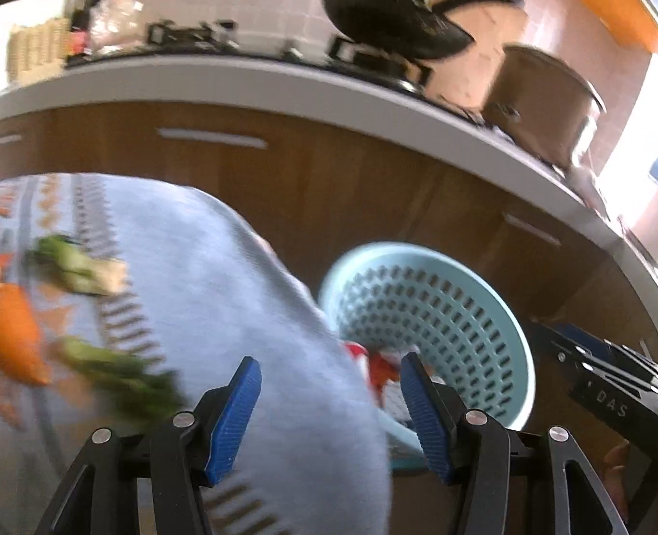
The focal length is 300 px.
**Question:** I want to know how far the spot at pixel <225, 220> is from the camera.
**Answer:** Around 22.6 centimetres

**Question:** Distance, the spot at pixel <437, 366> to the spot at pixel <261, 61>?
**Answer:** Around 51.2 centimetres

**Question:** Can you tell me which is farther away, the spot at pixel <261, 61> or the spot at pixel <374, 421>?
**Answer:** The spot at pixel <261, 61>

